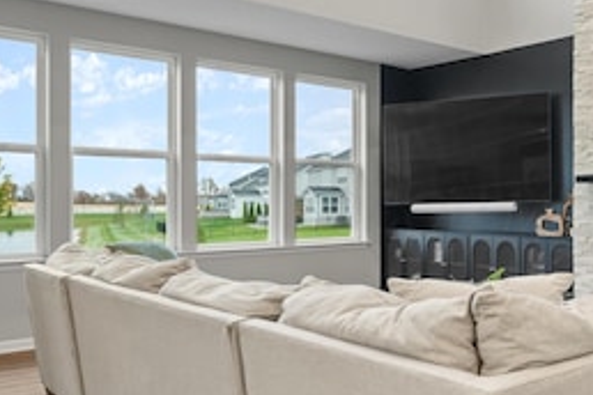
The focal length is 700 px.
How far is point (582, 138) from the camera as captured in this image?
524 centimetres

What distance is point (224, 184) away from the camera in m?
6.94

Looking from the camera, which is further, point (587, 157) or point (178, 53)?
point (178, 53)

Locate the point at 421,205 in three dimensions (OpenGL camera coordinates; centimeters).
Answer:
(131, -8, -715)

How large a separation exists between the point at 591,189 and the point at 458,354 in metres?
4.21

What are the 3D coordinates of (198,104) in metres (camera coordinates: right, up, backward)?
(-0.81, 0.84, -6.78)

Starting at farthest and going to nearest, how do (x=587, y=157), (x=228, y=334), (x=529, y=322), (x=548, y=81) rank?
1. (x=548, y=81)
2. (x=587, y=157)
3. (x=228, y=334)
4. (x=529, y=322)

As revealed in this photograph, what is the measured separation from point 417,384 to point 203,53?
5.61 m

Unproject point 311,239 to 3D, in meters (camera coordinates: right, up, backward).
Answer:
(0.20, -0.45, -7.44)

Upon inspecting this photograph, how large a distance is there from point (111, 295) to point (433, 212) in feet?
15.5

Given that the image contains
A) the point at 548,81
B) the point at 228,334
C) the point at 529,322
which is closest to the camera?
the point at 529,322

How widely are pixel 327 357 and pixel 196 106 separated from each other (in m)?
5.24

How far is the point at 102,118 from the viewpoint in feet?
20.7

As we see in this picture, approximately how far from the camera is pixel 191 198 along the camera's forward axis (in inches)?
261

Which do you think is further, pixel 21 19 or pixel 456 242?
pixel 456 242

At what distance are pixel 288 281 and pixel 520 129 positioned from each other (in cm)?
274

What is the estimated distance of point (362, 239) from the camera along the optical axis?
7693 millimetres

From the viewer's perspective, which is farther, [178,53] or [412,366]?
[178,53]

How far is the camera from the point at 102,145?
6.30 m

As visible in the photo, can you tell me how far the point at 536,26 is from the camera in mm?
6348

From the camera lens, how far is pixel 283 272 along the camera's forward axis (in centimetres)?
715

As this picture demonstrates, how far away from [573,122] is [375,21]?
194cm

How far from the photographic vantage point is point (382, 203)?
7766mm
